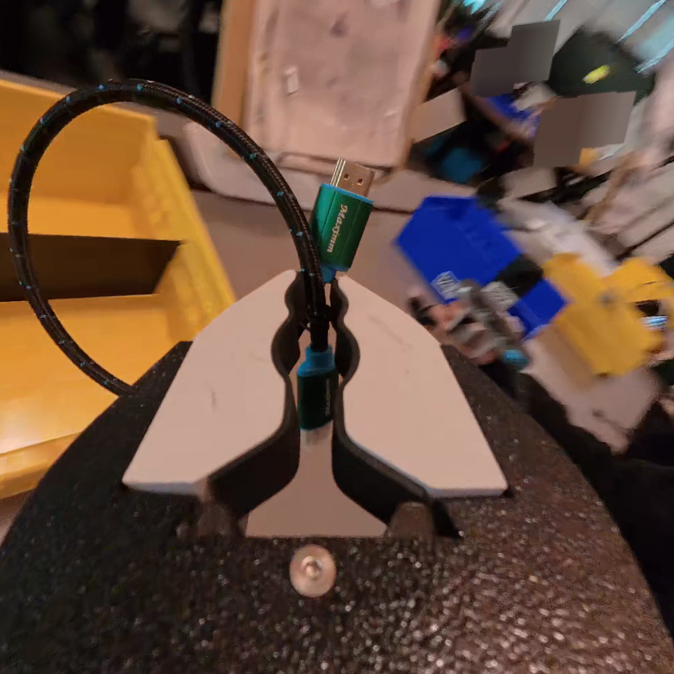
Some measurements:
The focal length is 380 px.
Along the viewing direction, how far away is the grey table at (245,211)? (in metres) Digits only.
0.514
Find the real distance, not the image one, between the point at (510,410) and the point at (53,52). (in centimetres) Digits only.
223.6
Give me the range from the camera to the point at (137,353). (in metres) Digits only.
0.320
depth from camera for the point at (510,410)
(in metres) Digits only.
0.080
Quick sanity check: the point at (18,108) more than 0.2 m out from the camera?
Yes.
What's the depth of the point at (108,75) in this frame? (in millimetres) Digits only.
1528
